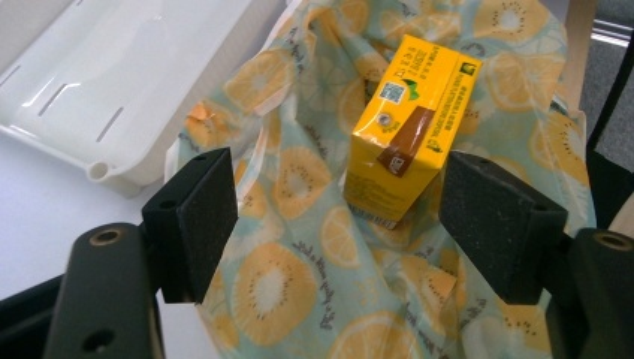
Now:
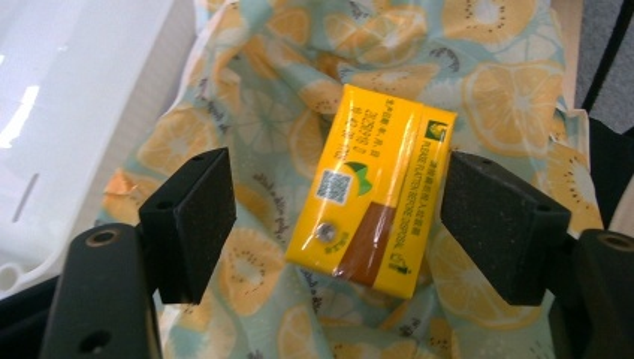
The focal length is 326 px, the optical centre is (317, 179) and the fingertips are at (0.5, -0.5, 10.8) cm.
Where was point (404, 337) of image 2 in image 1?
[419, 257]
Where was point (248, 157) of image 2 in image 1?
[304, 111]
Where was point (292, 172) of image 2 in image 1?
[336, 130]
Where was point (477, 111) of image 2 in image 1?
[496, 82]
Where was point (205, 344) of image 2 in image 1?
[261, 227]
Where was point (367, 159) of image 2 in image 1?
[417, 79]
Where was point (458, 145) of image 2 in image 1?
[479, 109]
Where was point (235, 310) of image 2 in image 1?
[282, 215]
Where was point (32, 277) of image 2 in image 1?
[118, 172]
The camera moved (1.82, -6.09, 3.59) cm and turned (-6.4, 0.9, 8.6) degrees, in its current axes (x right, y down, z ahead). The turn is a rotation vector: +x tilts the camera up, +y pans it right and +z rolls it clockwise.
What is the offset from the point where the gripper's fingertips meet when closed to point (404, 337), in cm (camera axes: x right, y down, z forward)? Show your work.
Match in image 1: (419, 257)
Lens distortion: small
With the camera's turn undone = (419, 257) rotated by (6.4, -0.9, -8.6) degrees = (419, 204)
Parallax in y = 204 - 337 = -133 px
Pixels from centre = 204 - 179 = 25 px
Depth = (focal length · move down - pixels from centre · move ahead) / parallax = (326 · (-6.09) - 25 · 3.59) / (-133) = (-1985.34 - 89.75) / (-133) = -2075.09 / (-133) = 15.6 cm
Right of the camera = (x - centre x) · depth / focal length = (404 - 317) · 15.6 / 326 = 4.2 cm
Down from the camera = (y - centre y) · depth / focal length = (337 - 179) · 15.6 / 326 = 7.6 cm
Offset = (right, down, depth) - fingertips = (4.2, 7.6, 15.6) - (0.5, -0.5, 10.8) = (3.7, 8.1, 4.8) cm
Between the fingers? no
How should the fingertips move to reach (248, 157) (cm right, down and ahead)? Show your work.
Match in image 1: (304, 111)
Lens distortion: small
With the camera's turn undone = (304, 111) rotated by (6.4, -0.9, -8.6) degrees = (285, 75)
Parallax in y = 75 - 157 = -82 px
Pixels from centre = 75 - 179 = -104 px
Depth = (focal length · move down - pixels from centre · move ahead) / parallax = (326 · (-6.09) - (-104) · 3.59) / (-82) = (-1985.34 - (-373.36)) / (-82) = -1611.98 / (-82) = 19.7 cm
Right of the camera = (x - centre x) · depth / focal length = (248 - 317) · 19.7 / 326 = -4.2 cm
Down from the camera = (y - centre y) · depth / focal length = (157 - 179) · 19.7 / 326 = -1.3 cm
Offset = (right, down, depth) - fingertips = (-4.2, -1.3, 19.7) - (0.5, -0.5, 10.8) = (-4.7, -0.8, 8.9) cm
Between the fingers? no
